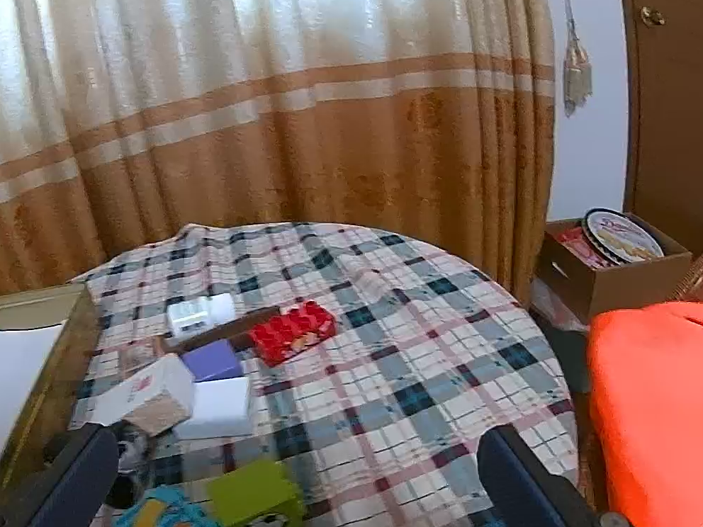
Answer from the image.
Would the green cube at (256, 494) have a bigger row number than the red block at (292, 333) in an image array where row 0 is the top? yes
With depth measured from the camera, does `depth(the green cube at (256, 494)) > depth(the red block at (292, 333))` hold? no
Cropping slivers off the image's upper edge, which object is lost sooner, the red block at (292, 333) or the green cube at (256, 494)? the red block
